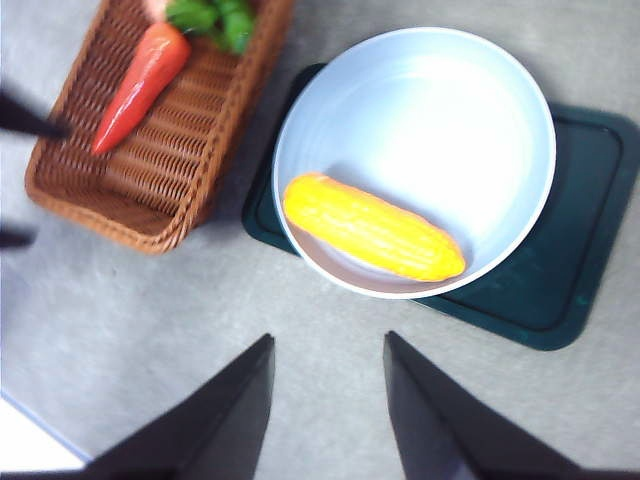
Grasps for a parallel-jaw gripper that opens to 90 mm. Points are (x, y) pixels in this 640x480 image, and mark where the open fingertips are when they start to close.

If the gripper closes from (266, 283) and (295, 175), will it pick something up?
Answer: No

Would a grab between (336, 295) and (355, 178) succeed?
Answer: Yes

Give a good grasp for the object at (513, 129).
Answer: [[344, 295], [388, 195]]

